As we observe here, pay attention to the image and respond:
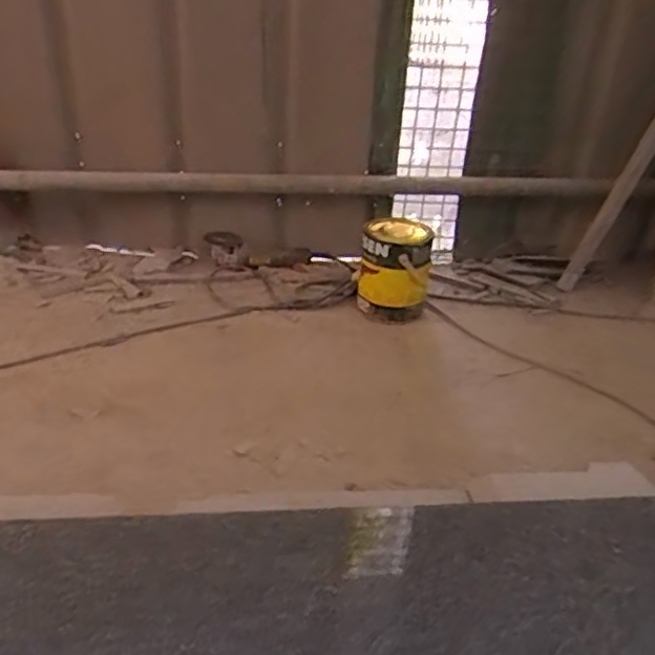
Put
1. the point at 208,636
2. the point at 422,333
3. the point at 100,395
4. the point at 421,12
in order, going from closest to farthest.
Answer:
1. the point at 208,636
2. the point at 100,395
3. the point at 422,333
4. the point at 421,12

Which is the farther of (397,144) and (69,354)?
(397,144)

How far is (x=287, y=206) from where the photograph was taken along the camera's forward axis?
6.025 ft

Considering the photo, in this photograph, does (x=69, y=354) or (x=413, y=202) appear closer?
(x=69, y=354)

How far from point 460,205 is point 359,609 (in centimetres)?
137.0

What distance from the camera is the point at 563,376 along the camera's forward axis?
4.837ft

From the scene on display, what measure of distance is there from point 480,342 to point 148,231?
946mm

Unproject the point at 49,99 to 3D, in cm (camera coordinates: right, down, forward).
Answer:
(-70.4, -57.9, 169.5)

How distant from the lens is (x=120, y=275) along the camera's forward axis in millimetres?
1726

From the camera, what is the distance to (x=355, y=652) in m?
0.65

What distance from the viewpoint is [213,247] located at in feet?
6.03

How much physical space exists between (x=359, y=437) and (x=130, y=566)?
23.58 inches

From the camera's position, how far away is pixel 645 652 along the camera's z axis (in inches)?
26.44

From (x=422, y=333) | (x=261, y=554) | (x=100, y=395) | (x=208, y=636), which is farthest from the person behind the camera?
(x=422, y=333)

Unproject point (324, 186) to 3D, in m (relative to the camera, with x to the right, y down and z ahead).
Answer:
(-0.007, -0.379, 1.794)

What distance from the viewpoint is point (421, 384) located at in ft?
4.78

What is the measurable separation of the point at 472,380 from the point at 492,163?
0.70 m

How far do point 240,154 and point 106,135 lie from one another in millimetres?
352

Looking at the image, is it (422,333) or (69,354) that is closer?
(69,354)

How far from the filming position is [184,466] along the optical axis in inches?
44.56

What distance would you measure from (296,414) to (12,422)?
52.1cm

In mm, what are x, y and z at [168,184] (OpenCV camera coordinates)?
(-434, -391, 1823)

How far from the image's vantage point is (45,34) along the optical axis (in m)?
1.61
